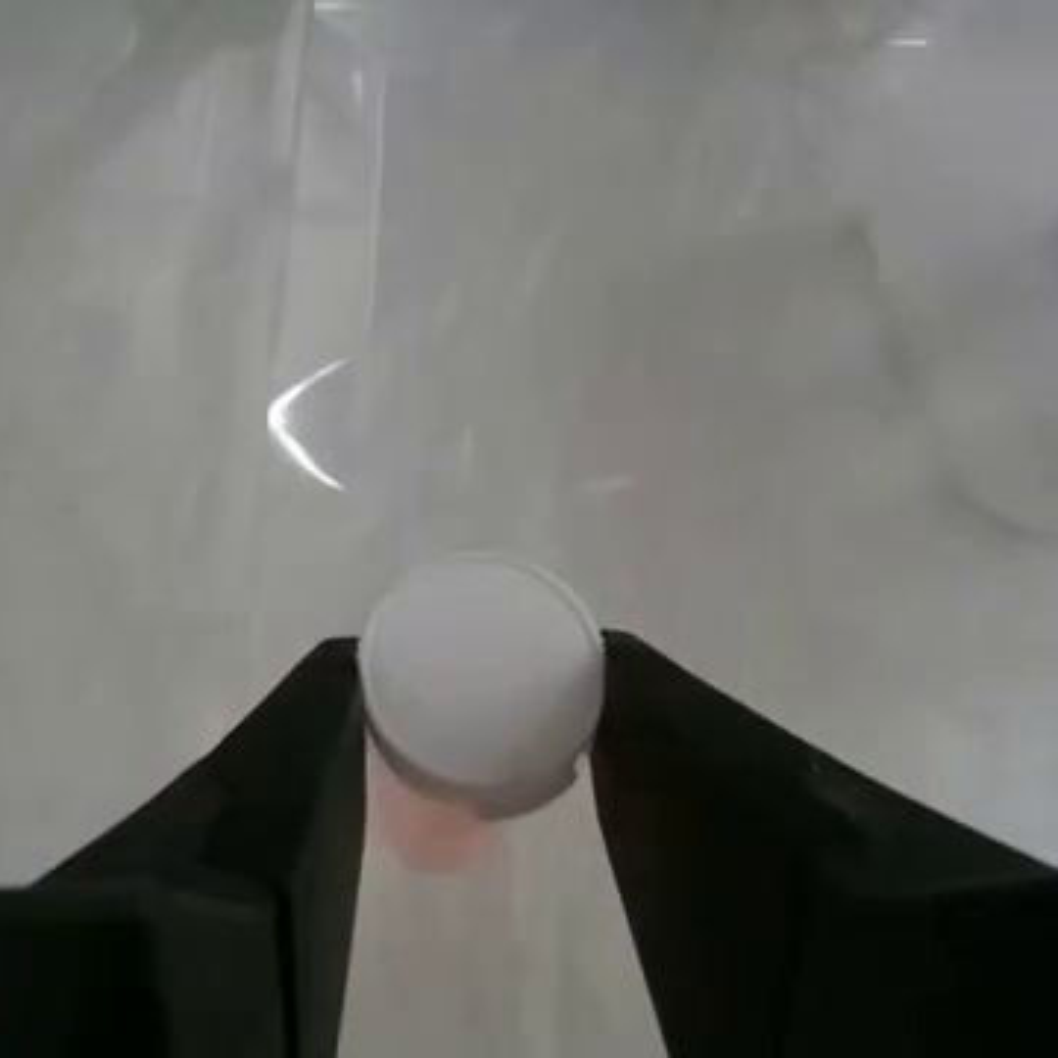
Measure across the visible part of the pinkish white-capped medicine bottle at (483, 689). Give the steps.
Physical span ≈ 2.8 cm
Opposite edges: (473, 558), (495, 824)
Apparent span = √((495 − 473)² + (824 − 558)²) = 267 px
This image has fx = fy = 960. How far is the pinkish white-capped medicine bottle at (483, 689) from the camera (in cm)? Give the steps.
Distance from the camera = focal length × physical span / apparent span = 960 × 2.8 / 267 = 10.1 cm
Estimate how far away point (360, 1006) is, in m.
0.162
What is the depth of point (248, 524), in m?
0.203
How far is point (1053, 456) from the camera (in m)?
0.215
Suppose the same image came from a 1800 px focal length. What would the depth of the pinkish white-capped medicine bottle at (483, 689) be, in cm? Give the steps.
Distance from the camera = focal length × physical span / apparent span = 1800 × 2.8 / 267 = 18.9 cm
